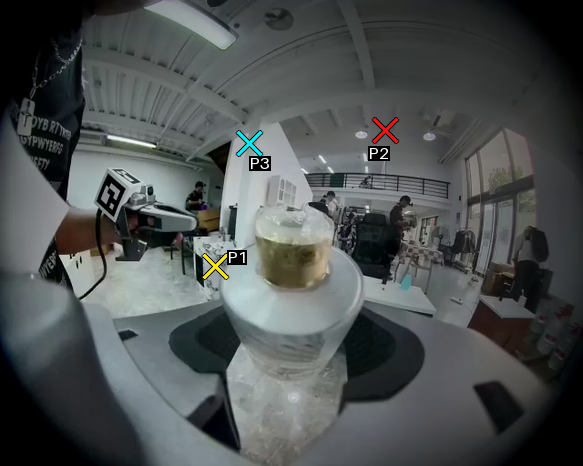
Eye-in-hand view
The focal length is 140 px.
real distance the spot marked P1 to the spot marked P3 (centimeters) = 181
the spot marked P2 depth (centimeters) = 502
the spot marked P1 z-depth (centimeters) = 168
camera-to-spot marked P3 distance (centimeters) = 177
